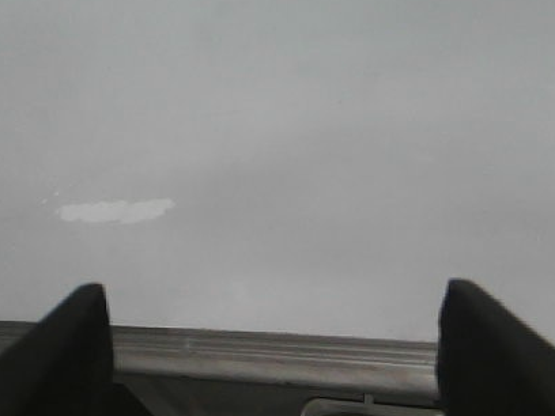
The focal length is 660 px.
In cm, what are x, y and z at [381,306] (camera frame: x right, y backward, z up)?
(3.9, -25.4, -3.7)

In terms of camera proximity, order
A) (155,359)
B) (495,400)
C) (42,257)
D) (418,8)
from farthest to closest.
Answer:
1. (42,257)
2. (155,359)
3. (418,8)
4. (495,400)

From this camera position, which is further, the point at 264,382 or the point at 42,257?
the point at 42,257

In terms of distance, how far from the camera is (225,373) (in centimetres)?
27.4

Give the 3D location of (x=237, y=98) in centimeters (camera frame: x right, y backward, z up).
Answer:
(-1.6, -26.2, 4.3)

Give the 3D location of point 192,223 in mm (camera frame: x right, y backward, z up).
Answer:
(-36, -282, -6)

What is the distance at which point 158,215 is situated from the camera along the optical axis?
0.29 m

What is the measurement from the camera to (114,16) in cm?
27.8

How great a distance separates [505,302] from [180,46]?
15.8 centimetres

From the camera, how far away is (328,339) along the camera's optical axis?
0.26 meters

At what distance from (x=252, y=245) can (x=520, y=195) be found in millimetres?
105

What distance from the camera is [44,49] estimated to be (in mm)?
295

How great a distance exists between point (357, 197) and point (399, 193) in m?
0.02

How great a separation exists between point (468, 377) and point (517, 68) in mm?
149

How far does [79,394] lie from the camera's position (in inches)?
3.85

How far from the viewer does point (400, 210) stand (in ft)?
0.81

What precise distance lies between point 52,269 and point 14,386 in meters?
0.24

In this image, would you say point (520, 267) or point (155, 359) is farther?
point (155, 359)

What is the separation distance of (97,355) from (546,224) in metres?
0.17

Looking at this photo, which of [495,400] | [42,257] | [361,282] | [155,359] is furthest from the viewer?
[42,257]

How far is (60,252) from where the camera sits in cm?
31.2

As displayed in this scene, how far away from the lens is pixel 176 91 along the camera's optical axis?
0.27 m
